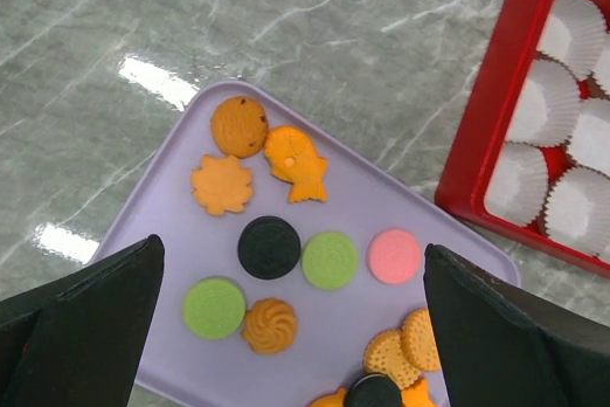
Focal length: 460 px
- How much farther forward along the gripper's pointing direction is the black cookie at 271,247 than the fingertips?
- 10.1 cm
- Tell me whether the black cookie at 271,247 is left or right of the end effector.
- left
